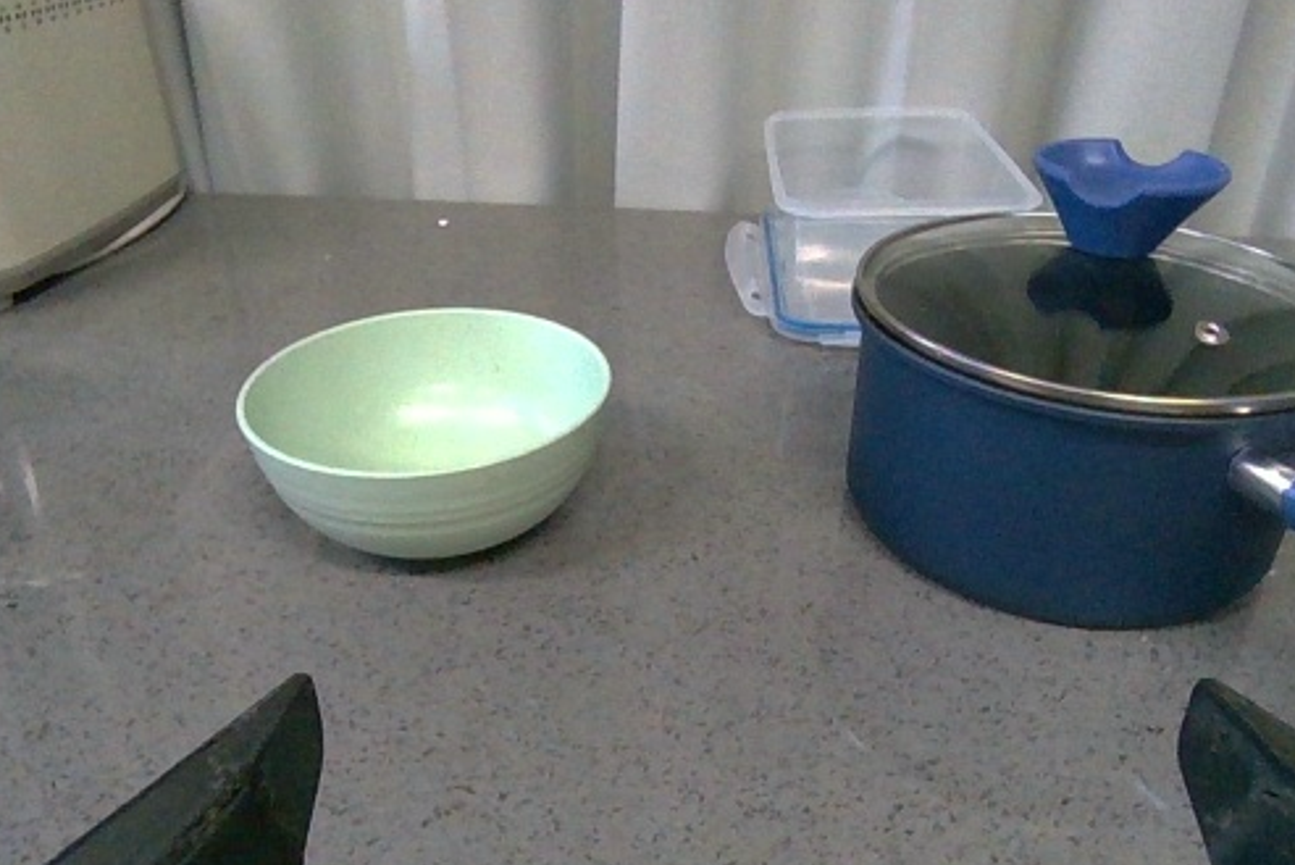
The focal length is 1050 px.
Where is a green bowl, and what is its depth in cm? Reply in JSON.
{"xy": [424, 432], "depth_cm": 42.6}
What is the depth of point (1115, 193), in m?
0.33
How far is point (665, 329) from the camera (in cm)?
55.2
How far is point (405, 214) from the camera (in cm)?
72.1
